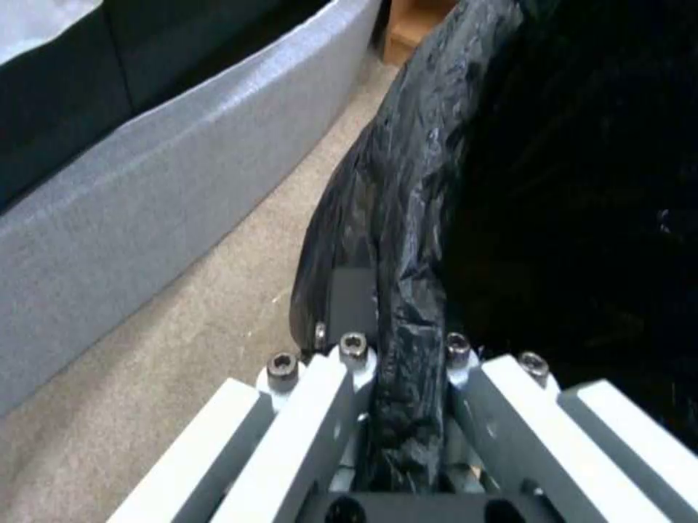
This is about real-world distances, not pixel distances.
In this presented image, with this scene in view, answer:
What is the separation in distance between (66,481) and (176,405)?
115mm

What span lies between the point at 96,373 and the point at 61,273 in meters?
0.117

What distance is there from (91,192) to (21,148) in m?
0.063

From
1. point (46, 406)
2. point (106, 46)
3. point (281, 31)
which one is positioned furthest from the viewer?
point (281, 31)

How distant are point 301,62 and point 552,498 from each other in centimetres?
55.9

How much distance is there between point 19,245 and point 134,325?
171mm

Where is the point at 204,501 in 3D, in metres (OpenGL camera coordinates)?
(-0.027, -0.033, -0.065)

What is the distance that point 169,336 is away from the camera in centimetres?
47.2

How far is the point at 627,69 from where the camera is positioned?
154mm

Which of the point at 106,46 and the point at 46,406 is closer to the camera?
the point at 106,46

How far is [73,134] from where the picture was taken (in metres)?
0.328

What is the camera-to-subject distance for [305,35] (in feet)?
1.857

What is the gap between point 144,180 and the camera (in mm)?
395

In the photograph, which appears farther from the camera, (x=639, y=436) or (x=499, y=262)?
(x=499, y=262)

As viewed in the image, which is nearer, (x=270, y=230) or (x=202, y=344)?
(x=202, y=344)

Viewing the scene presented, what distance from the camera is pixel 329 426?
0.254 feet

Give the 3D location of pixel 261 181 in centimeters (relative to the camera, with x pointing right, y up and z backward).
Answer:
(-14.5, 10.0, -59.0)

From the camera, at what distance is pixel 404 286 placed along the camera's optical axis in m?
0.094

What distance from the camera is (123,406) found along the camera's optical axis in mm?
419

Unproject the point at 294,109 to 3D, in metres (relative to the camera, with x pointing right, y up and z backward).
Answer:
(-0.090, 0.187, -0.582)

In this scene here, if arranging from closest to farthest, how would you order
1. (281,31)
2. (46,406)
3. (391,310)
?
(391,310) < (46,406) < (281,31)

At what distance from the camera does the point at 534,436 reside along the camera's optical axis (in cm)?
6.8

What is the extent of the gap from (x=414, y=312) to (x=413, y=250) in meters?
0.013
